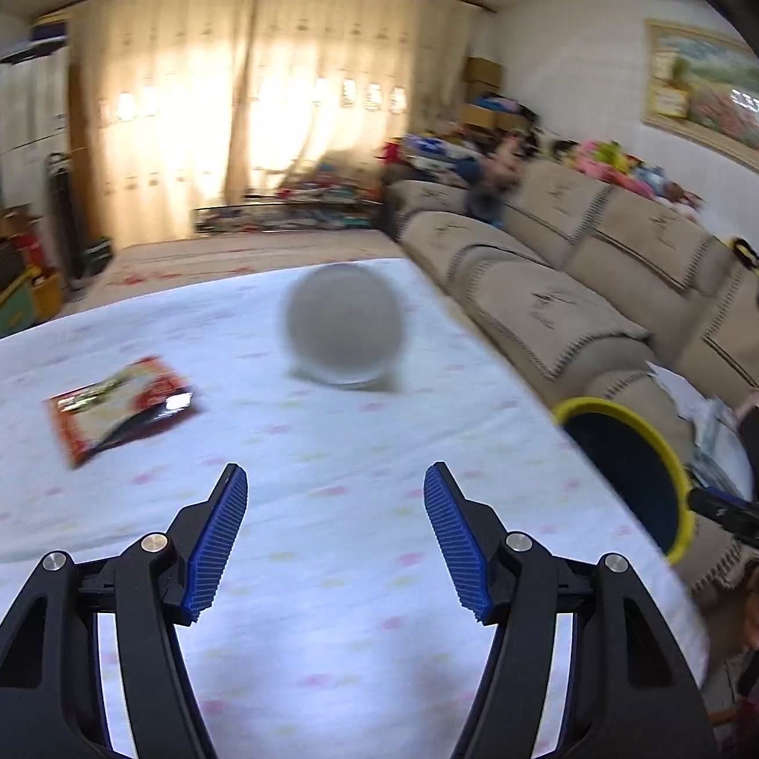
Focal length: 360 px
- Which image half, right or left, should the arm drop a lid in so it shares a side with the red snack wrapper?
1) right
2) left
- 2
- Pushing the tipped white paper cup in a straight line until it touches the red snack wrapper: which way does the tipped white paper cup travel in the camera's view, right or left?
1) right
2) left
- 2
